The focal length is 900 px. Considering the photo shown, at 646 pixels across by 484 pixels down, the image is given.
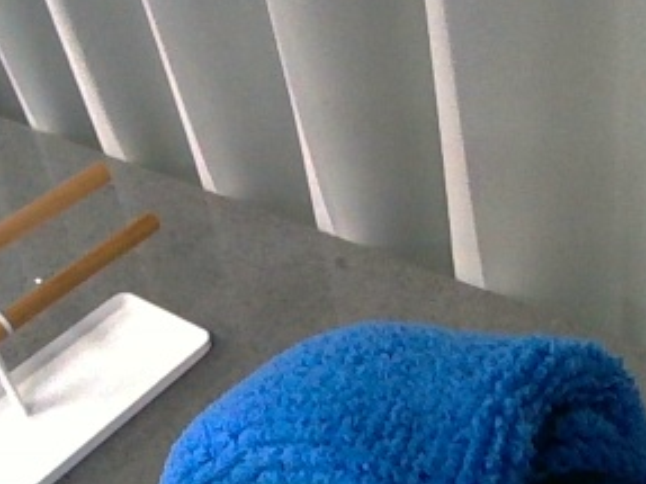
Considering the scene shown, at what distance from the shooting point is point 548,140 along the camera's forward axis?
1.919 ft

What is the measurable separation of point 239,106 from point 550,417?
713mm

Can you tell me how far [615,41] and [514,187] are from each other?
0.124m

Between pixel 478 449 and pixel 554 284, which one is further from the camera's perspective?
pixel 554 284

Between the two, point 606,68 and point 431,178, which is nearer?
point 606,68

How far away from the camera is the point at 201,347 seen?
2.167 ft

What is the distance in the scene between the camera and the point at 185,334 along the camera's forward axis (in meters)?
0.676

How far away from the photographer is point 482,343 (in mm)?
97

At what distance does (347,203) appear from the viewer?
74.2 centimetres

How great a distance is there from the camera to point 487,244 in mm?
649

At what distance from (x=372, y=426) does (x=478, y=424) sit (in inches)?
0.40

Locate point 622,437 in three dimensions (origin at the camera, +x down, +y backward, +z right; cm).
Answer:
(2.2, -10.0, 3.4)

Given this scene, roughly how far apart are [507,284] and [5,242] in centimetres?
35.6

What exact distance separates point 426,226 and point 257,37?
205 millimetres

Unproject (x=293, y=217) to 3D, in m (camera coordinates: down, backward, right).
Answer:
(-0.022, -0.816, -0.026)

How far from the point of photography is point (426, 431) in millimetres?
84

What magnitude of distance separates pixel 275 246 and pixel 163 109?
0.202 m

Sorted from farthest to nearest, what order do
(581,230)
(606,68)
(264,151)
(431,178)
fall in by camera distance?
(264,151)
(431,178)
(581,230)
(606,68)

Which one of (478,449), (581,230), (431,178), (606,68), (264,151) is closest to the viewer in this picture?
(478,449)

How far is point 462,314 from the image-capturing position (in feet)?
2.143

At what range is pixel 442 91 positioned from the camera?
1.925 feet

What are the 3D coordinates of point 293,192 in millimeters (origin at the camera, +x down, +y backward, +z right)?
(-44, -801, -26)

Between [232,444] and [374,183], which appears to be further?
[374,183]
